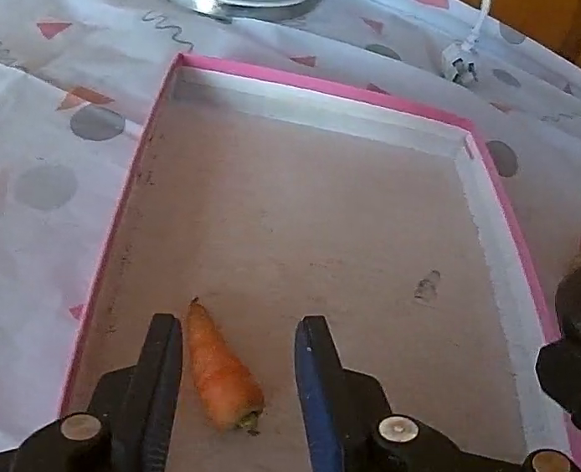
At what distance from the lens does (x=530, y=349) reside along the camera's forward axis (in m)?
0.213

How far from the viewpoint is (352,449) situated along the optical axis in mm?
78

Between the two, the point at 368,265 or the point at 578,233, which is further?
the point at 578,233

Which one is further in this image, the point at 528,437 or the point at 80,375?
the point at 528,437

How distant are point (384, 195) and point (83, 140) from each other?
162 millimetres

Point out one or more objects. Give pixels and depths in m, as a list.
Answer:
- pink-rimmed tray (323,91): 0.286 m
- small orange carrot (222,373): 0.164 m

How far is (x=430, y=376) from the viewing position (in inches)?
8.22

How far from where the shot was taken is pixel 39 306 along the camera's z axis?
182 millimetres

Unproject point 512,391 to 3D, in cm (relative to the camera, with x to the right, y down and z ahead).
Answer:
(10.3, 7.2, 21.4)

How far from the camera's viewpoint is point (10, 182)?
0.216 metres

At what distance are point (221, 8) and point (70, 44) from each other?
127mm

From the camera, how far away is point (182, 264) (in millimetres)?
210

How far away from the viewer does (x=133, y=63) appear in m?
0.299

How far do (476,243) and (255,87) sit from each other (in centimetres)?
15.1

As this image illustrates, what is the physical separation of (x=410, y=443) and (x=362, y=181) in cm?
21.0

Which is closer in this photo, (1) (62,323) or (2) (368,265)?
(1) (62,323)

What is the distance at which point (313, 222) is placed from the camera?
24.7 cm

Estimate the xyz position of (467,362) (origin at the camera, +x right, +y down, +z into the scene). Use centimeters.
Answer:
(8.0, 5.8, 21.8)
